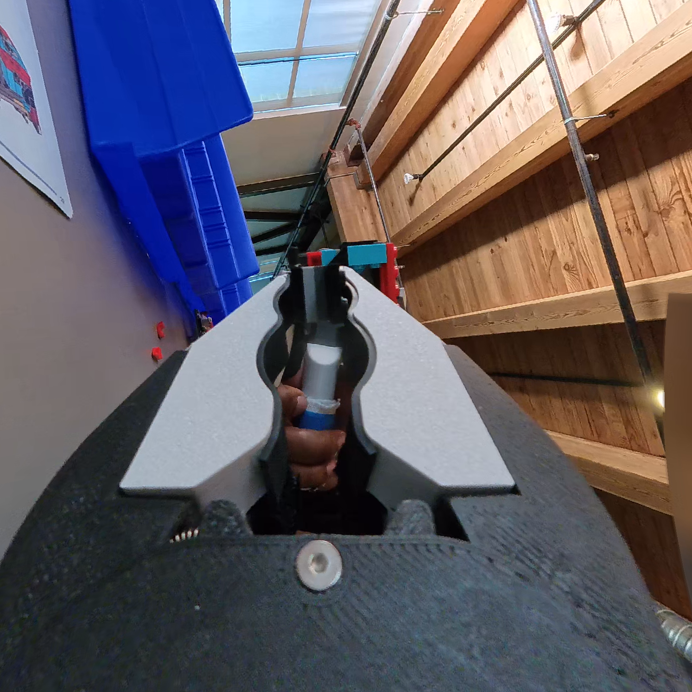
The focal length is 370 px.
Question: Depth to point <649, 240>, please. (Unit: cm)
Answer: The picture puts point <649, 240> at a depth of 242 cm.

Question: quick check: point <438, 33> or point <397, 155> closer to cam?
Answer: In this photo, of point <438, 33> and point <397, 155>, the one closer to the camera is point <438, 33>.

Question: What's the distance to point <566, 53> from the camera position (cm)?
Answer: In camera coordinates, point <566, 53> has a depth of 249 cm.

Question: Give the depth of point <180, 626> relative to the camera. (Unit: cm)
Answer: The picture puts point <180, 626> at a depth of 5 cm.

